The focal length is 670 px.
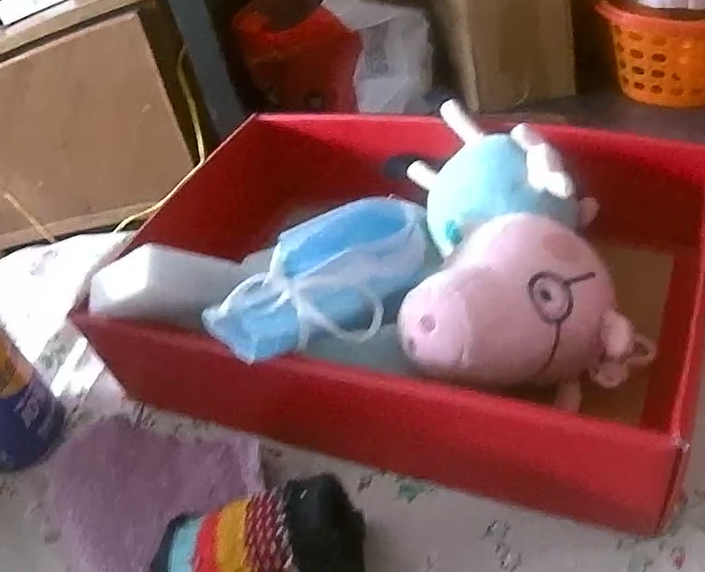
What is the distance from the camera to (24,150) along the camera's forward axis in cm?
73.1

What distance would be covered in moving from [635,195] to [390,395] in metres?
0.189

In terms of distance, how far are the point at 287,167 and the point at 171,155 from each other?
33.1 centimetres

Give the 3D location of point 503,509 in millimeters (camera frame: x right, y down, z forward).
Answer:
(60, 89, 254)

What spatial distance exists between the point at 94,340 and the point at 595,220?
268 mm

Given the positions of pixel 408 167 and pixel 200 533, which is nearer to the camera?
pixel 200 533

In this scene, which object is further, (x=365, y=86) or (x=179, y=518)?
(x=365, y=86)

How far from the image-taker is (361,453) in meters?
0.277

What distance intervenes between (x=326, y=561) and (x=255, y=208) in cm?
25.9

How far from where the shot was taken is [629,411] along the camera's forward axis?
26.6 cm

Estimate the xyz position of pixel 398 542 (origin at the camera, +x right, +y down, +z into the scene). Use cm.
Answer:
(1.8, 10.2, 25.5)

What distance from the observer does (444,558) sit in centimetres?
24.5

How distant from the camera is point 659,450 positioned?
0.613 feet

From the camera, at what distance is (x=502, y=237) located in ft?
0.869

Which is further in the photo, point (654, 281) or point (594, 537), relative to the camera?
point (654, 281)

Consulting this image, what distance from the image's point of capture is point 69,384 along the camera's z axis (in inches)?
14.77

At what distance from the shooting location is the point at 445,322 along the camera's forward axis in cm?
23.4

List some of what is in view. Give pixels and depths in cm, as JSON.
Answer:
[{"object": "white foam block", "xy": [142, 286], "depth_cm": 26.0}, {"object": "red box", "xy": [485, 431], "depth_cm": 22.3}, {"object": "blue face mask", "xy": [314, 290], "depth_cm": 25.3}, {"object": "light-blue plush", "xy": [507, 186], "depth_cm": 29.4}, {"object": "pink pig plush", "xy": [515, 315], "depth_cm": 23.8}, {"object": "striped sock", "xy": [251, 545], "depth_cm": 21.2}]
